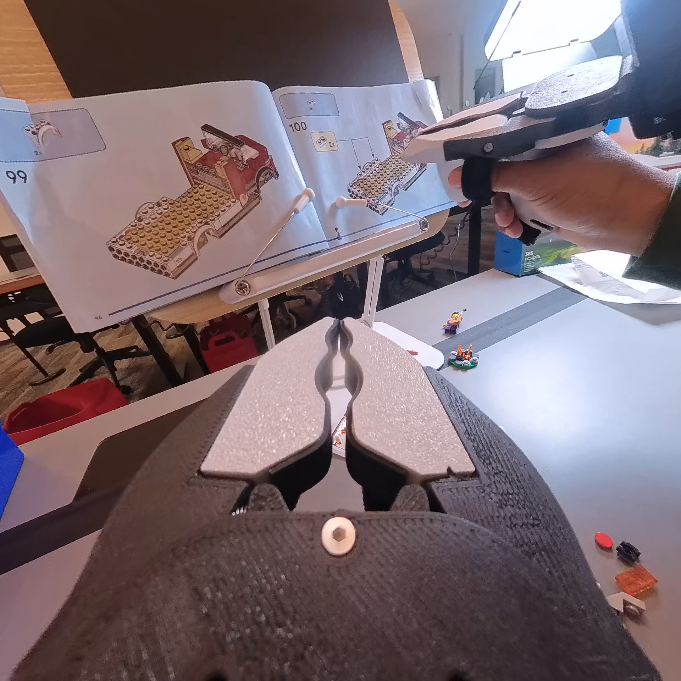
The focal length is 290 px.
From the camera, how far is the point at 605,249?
21.9cm

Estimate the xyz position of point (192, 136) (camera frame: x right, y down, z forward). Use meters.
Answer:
(-0.101, -0.139, 0.194)

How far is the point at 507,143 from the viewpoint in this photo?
0.191 meters

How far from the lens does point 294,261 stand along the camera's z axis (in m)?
0.231

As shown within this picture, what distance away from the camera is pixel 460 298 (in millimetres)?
489

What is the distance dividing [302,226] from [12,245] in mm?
2723

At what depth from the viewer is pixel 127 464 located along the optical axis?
30.2 centimetres

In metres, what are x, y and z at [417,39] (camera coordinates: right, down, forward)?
(1.018, -3.956, 3.751)

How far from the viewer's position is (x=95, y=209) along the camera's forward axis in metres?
0.177

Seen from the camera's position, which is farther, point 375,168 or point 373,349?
point 375,168

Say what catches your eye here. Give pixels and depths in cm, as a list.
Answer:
- minifigure (455, 320): 39.2 cm
- open instruction booklet (166, 177): 19.0 cm
- grey table (552, 424): 24.5 cm
- blue box (523, 254): 49.6 cm
- white stand (324, 254): 24.0 cm
- small campfire build (463, 359): 33.5 cm

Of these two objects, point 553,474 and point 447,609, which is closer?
point 447,609

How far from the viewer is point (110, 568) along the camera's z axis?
1.92 inches

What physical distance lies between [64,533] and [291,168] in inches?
14.23

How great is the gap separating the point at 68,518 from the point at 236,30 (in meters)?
0.429

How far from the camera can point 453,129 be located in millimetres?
228

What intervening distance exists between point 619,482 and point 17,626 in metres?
0.419

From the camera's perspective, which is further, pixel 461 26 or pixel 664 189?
pixel 461 26
